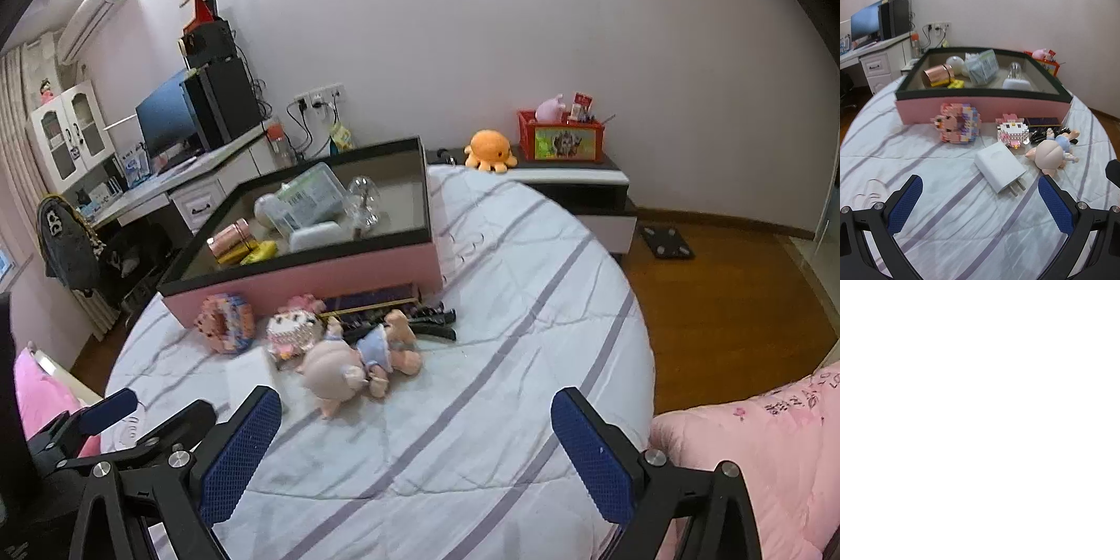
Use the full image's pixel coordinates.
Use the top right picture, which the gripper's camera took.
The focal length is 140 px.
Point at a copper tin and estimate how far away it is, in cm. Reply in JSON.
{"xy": [937, 76], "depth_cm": 23.0}
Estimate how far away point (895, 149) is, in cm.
16.3
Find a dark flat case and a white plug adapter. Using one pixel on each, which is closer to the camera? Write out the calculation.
Dark flat case: at (1043, 121), depth ≈ 20.8 cm
White plug adapter: at (1000, 168), depth ≈ 14.3 cm
Comparison: 14.3 < 20.8
Closer to the camera: white plug adapter
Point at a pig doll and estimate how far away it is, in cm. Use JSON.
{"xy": [1050, 154], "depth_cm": 14.6}
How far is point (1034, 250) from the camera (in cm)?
9.7
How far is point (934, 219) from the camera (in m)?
0.115
